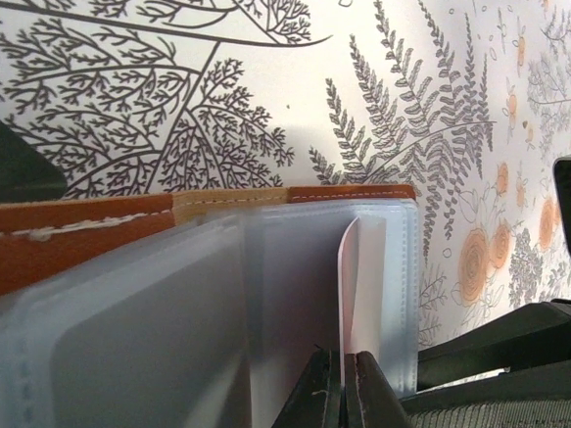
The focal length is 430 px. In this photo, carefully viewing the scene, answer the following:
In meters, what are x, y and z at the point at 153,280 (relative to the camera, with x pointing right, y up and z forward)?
(-0.025, -0.013, 0.083)

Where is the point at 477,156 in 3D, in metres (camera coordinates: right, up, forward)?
(0.096, 0.029, 0.202)

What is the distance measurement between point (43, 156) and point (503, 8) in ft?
0.750

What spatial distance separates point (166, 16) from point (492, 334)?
0.447ft

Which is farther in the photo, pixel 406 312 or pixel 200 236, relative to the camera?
pixel 406 312

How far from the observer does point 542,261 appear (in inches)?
12.11

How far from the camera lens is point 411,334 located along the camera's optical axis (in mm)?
133

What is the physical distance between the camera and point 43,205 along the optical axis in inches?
2.93

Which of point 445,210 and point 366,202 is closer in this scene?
point 366,202

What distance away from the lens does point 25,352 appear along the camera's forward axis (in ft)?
0.220

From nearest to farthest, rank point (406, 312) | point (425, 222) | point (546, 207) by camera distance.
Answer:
point (406, 312) → point (425, 222) → point (546, 207)

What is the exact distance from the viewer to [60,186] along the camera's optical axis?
0.076m

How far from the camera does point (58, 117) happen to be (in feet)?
0.248

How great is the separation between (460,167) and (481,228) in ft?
0.141

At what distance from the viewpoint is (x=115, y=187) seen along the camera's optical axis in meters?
0.083

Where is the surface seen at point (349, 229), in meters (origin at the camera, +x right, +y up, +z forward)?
(0.018, -0.004, 0.117)

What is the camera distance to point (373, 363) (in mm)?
80

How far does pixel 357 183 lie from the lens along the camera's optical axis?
5.32 inches

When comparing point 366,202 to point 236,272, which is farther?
point 366,202

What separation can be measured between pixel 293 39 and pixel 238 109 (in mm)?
26

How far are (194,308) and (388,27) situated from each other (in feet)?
0.361

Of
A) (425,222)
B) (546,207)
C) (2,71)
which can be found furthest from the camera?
(546,207)
